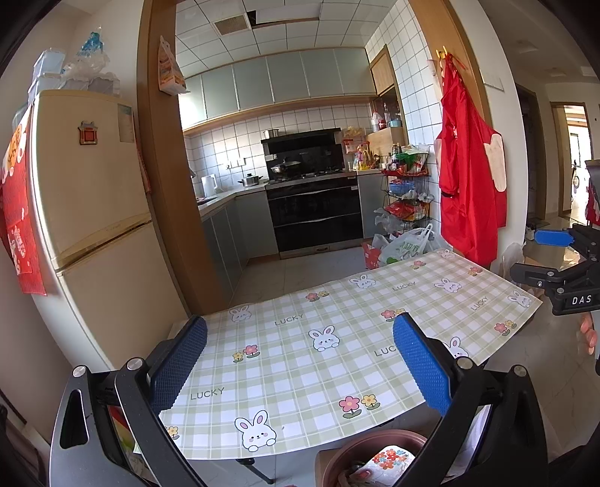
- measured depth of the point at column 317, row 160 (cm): 254
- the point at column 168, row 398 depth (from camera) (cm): 7
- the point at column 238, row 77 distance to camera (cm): 198
